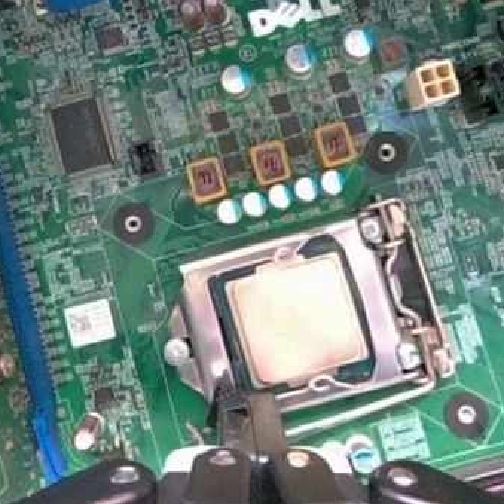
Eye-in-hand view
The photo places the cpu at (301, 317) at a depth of 161 millimeters.
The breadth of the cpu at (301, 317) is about 32 millimeters.
